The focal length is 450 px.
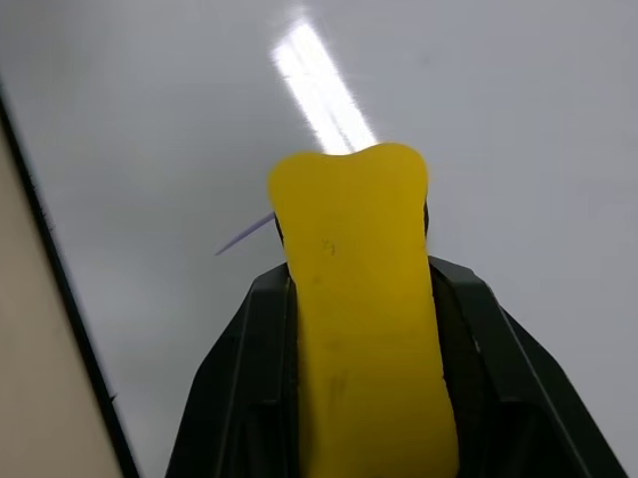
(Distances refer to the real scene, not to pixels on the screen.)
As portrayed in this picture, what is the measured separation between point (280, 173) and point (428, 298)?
39 mm

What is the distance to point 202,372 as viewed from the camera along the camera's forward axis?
66 mm

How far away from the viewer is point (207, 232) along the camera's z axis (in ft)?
0.39

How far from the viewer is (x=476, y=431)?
0.215ft

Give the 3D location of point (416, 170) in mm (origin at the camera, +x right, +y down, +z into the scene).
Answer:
(20, -14, 92)

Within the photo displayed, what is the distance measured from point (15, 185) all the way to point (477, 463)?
0.14 meters

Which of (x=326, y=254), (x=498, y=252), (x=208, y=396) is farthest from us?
(x=498, y=252)

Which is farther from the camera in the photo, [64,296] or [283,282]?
[64,296]

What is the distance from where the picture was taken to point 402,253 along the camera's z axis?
0.08m

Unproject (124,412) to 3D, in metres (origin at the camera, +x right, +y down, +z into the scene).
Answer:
(-0.047, 0.042, 0.109)

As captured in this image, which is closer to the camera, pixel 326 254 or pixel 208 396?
pixel 208 396

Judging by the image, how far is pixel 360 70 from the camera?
0.13m

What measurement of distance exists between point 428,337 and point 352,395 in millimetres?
16

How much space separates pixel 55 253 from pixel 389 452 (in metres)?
0.11

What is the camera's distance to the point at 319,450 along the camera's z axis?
0.07 metres

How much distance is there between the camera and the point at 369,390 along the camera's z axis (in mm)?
74

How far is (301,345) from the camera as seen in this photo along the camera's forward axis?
0.08 m

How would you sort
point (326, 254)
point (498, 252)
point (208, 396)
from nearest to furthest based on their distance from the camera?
point (208, 396) → point (326, 254) → point (498, 252)

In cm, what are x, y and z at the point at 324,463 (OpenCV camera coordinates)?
(0.1, 3.6, 7.2)

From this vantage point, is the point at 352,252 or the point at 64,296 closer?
the point at 352,252

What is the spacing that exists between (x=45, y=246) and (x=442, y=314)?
0.11 meters

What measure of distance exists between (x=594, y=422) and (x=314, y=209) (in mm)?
56

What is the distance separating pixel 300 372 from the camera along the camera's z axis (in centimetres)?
7.5
